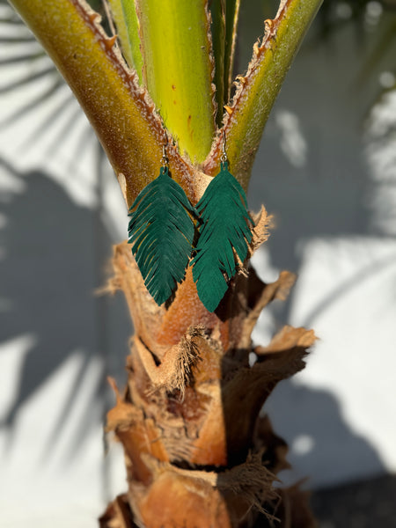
From end to end, how long is the green leather earring at (221, 234)?
1. 9.3 cm
2. 4.6 cm
1

will need to grip the green leather earring at (221, 234), how wide is it
1. 2.7 cm
2. 1.5 cm
1

Please tell me the depth of the green leather earring at (221, 234) as seen from the camera.
1. 17.0 cm
2. 35.3 cm
2

Camera distance of the silver ear wire at (223, 151)?
1. 78.7 cm
2. 35.8 cm
3. 172.9 cm
4. 379.9 cm
2

